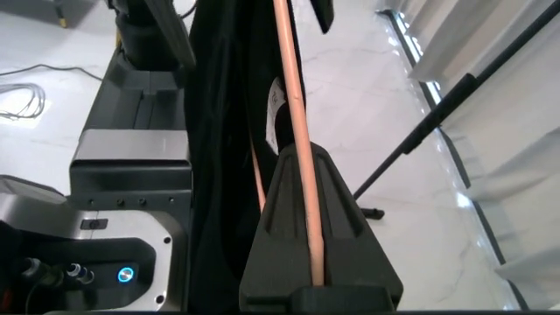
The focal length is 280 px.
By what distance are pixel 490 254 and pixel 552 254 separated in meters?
0.244

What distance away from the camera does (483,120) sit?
5.055ft

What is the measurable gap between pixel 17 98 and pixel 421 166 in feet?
6.341

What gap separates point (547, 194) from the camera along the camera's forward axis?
1.207m

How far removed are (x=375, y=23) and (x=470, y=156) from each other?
1461mm

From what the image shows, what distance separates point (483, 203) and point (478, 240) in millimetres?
202

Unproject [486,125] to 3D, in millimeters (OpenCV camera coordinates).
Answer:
(1131, -171, 1514)

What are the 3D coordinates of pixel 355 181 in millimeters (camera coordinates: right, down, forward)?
(374, 118, 1370)

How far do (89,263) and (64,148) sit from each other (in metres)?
0.971

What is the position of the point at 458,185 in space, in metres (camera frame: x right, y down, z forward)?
(0.989, 0.159, 1.542)

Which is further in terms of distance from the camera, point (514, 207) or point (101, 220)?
point (514, 207)

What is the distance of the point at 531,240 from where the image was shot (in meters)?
1.222

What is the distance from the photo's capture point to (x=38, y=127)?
1.086 m

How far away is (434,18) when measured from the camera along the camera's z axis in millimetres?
2080

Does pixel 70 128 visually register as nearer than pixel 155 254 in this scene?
No

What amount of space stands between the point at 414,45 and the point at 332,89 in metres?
1.031

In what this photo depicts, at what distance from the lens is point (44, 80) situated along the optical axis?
122.2 centimetres

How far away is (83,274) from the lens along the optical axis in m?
0.300

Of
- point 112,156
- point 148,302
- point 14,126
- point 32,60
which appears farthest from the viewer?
point 32,60

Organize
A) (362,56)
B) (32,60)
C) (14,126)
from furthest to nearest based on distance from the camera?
(362,56)
(32,60)
(14,126)

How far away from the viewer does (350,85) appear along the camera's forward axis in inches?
71.52

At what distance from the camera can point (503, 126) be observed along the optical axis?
1.421m

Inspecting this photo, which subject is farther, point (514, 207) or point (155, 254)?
point (514, 207)
